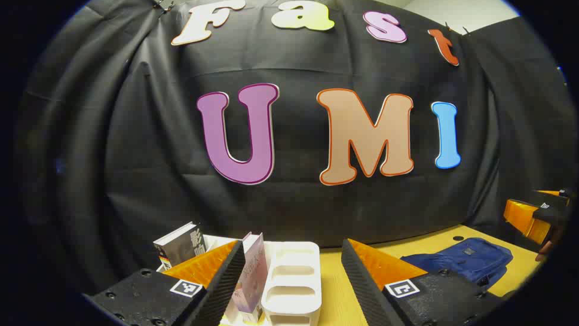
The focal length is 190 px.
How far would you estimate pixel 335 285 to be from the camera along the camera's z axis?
41.0cm

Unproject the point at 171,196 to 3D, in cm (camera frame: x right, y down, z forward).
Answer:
(-42.7, 14.0, 58.9)

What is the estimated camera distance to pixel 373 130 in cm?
53.4

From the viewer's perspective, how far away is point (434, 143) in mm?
560

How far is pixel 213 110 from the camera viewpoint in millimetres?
561

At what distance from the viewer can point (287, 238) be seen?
63.5 centimetres

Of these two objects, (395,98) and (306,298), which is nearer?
(306,298)

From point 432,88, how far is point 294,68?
0.55 m

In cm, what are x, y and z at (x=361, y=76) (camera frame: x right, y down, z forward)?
(24.0, -32.7, 55.0)

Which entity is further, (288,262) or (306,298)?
(288,262)

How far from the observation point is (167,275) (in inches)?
2.79

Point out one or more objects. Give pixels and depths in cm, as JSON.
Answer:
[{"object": "white plastic bookshelf", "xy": [292, 291], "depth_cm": 27.1}]

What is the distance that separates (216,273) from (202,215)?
0.63 metres

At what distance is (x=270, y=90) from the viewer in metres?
0.43

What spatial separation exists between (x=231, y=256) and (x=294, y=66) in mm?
621

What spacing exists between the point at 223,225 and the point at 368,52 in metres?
0.90

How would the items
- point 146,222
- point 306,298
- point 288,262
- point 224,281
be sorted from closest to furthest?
point 224,281 < point 306,298 < point 288,262 < point 146,222

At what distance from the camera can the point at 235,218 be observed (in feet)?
2.07
